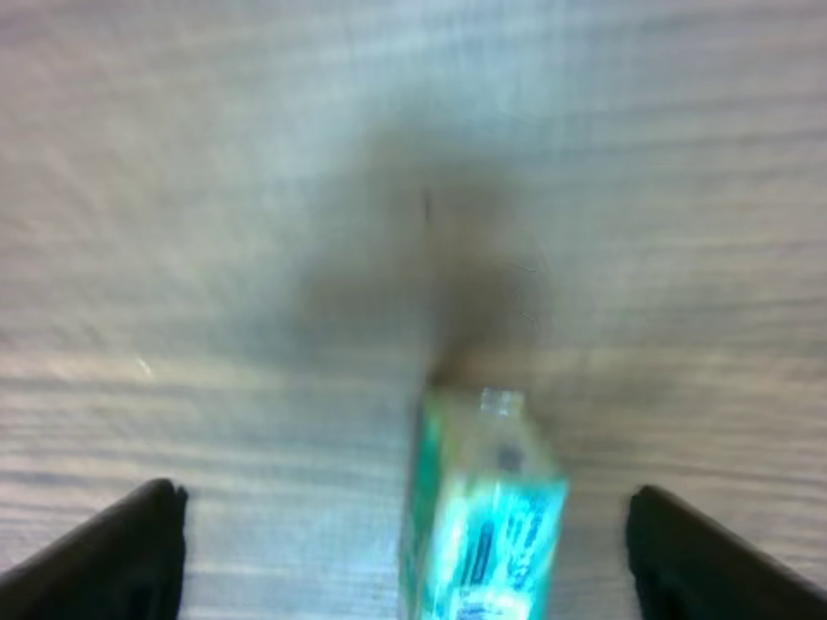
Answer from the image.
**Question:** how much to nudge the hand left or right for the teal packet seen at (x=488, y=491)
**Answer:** Right: 1.3 centimeters

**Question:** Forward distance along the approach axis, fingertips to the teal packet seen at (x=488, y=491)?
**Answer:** 1.1 centimeters

